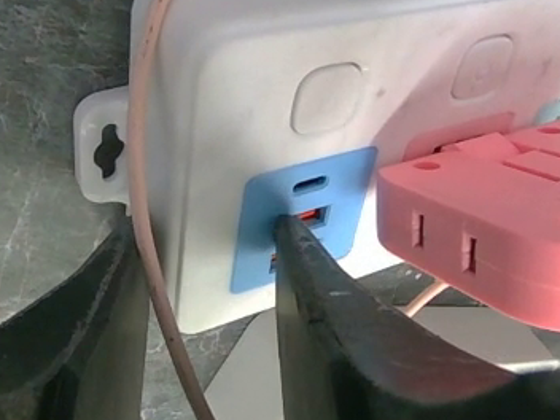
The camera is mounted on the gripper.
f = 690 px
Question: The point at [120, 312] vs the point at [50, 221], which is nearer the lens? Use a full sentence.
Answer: Looking at the point at [120, 312] and the point at [50, 221], what sits nearer the lens is the point at [120, 312].

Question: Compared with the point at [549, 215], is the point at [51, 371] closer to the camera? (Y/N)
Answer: Y.

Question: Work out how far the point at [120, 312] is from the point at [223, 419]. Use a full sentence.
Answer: The point at [223, 419] lies at a distance from the point at [120, 312] of about 14.8 cm.

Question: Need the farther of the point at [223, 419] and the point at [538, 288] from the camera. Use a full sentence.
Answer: Comparing the point at [223, 419] with the point at [538, 288], the object at greater depth is the point at [223, 419].

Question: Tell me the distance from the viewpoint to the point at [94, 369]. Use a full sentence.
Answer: Relative to the camera, the point at [94, 369] sits at a depth of 7.3 cm.

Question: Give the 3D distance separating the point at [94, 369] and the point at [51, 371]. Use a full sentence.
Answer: The direct distance between the point at [94, 369] and the point at [51, 371] works out to 0.4 cm.

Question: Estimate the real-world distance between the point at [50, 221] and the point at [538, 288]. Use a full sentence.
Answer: Between the point at [50, 221] and the point at [538, 288], the distance is 10.2 cm.

